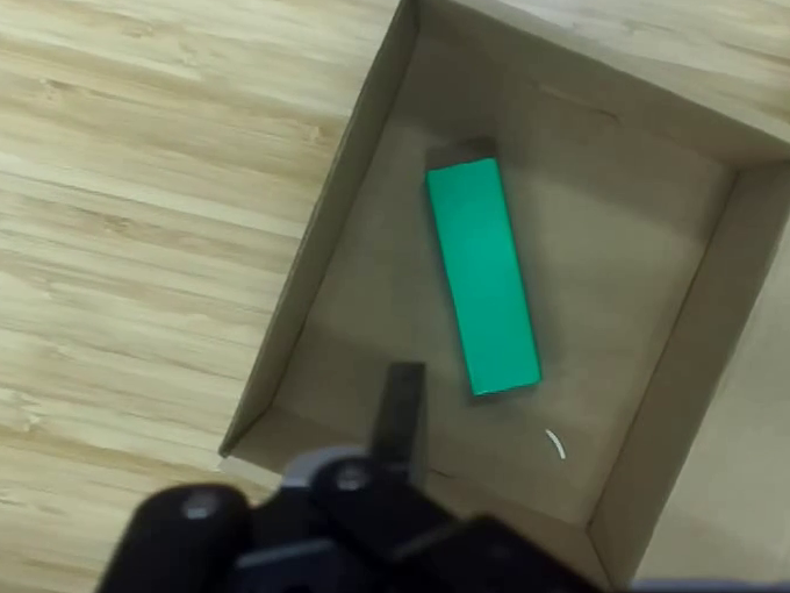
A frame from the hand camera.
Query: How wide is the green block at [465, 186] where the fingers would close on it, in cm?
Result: 2.8
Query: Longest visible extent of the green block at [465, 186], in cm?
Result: 8.9
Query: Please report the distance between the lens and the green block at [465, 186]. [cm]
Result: 32.6
